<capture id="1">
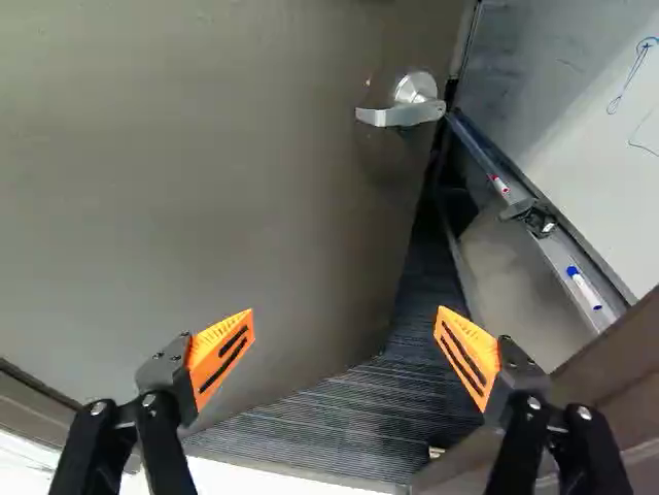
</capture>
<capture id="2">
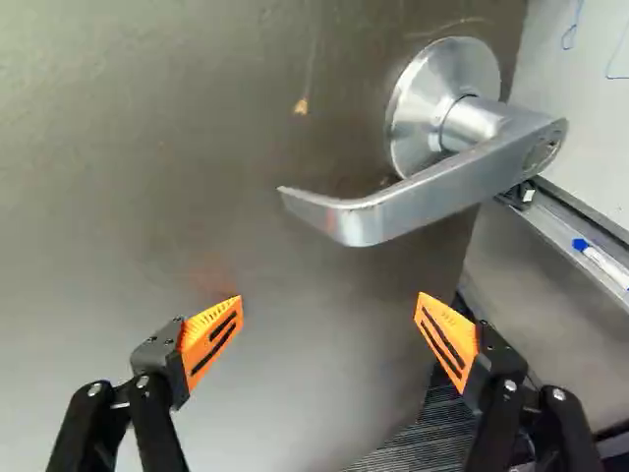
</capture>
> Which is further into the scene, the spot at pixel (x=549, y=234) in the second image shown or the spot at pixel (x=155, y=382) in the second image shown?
The spot at pixel (x=549, y=234) in the second image shown.
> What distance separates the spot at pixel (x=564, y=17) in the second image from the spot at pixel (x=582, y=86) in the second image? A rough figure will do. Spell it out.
Thirteen centimetres.
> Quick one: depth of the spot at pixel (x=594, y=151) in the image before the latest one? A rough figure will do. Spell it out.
Fifty-nine centimetres.
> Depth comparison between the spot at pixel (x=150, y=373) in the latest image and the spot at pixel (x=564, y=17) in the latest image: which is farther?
The spot at pixel (x=564, y=17) in the latest image.
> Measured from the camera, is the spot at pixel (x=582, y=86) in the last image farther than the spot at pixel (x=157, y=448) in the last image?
Yes.
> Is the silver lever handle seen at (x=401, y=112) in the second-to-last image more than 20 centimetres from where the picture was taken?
Yes.
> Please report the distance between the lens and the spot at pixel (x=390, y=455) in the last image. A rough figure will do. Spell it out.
Seventy-nine centimetres.
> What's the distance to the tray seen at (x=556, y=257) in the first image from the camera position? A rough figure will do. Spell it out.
Sixty-three centimetres.
